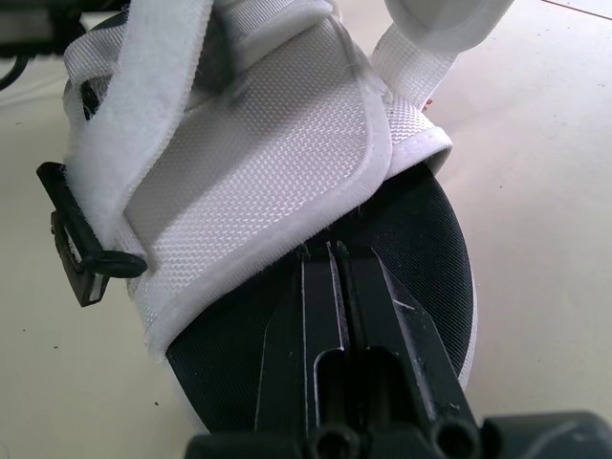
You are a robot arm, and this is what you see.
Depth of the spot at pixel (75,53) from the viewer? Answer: Approximately 8.7 centimeters.
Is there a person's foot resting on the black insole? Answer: No, there isn't.
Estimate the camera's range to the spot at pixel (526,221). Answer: About 13.0 centimeters from the camera.
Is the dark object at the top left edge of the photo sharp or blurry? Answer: Blurry
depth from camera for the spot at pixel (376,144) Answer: The camera is 8.3 centimeters from the spot at pixel (376,144).
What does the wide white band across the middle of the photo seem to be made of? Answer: It seems to be made of woven mesh fabric.
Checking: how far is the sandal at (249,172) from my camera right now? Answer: It's 8.4 centimeters away.
